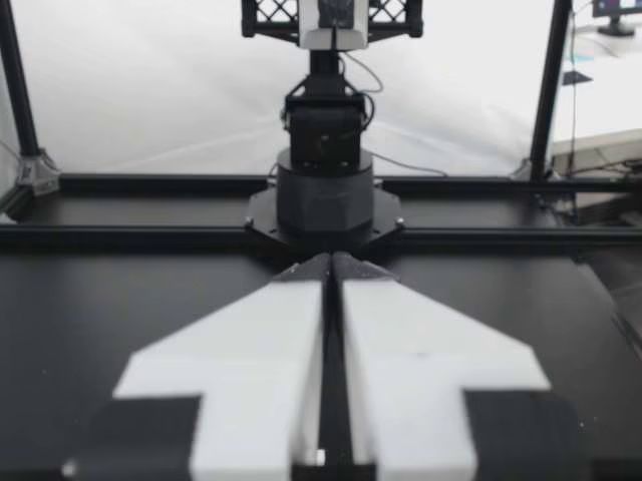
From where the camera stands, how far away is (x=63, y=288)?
0.70m

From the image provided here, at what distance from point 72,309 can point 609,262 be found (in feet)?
2.00

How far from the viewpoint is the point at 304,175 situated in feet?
2.38

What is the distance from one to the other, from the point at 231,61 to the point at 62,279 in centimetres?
46.4

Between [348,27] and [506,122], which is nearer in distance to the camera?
[348,27]

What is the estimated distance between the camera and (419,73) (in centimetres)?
102.3

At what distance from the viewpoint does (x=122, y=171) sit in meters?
1.02

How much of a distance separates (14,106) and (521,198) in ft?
2.35

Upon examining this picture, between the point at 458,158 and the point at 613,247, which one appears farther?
the point at 458,158

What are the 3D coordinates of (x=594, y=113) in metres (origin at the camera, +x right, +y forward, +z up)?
(0.500, 1.262, 0.244)

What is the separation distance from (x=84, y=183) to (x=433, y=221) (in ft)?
1.66

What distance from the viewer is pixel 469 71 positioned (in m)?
1.00

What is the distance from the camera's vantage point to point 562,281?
72.3cm

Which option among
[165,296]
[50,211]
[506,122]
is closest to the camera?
[165,296]

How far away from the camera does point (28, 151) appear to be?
0.90 metres

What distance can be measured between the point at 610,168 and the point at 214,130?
0.65 meters

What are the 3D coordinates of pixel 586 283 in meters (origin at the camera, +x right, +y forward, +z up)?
(0.276, 0.721, -0.052)

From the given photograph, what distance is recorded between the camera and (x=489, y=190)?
936mm

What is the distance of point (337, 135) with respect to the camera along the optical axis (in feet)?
2.28

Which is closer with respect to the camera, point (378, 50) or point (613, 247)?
point (613, 247)

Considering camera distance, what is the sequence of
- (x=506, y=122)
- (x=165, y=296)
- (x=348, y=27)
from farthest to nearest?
(x=506, y=122) → (x=165, y=296) → (x=348, y=27)

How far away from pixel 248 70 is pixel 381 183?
301 mm

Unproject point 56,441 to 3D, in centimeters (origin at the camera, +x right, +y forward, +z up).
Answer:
(-22.6, 50.8, -16.3)
